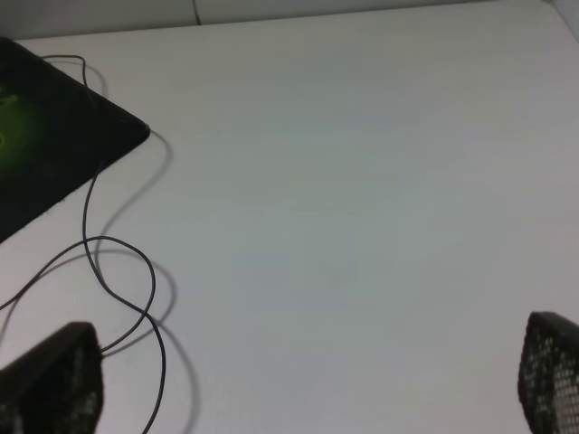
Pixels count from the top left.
Query: Work out how far pixel [417, 298] is from the camera's viewpoint. Give it in inches. Just the number.
Result: 16.5
Query: If you measured from the camera, would pixel [102, 70] or pixel [128, 266] be closer?
Result: pixel [128, 266]
Query: Estimate the camera's range to pixel [298, 363]. Give it in inches. Just the number.
Result: 15.3
Query: Quick one: depth of pixel [407, 411]? Give it in inches. Just the number.
Result: 14.4
Query: Pixel [98, 23] — depth? Give it in inches. Just the number.
Result: 26.0
Query: In this image, is pixel [290, 304] over 30 in away from the camera?
Result: no
